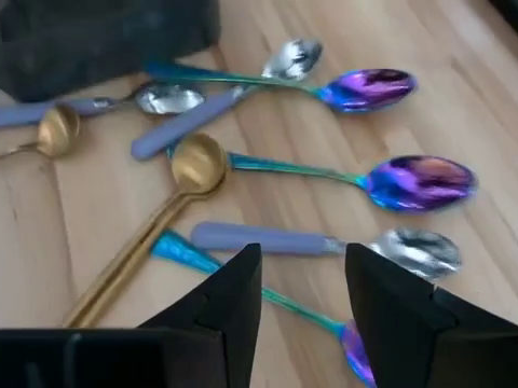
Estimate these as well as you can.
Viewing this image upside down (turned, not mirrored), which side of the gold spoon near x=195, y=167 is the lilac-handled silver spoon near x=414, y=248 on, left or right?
Left
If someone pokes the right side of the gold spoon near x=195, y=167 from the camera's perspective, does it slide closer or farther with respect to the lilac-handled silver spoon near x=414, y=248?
Farther
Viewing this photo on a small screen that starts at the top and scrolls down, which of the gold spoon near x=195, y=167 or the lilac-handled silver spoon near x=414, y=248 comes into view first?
The gold spoon
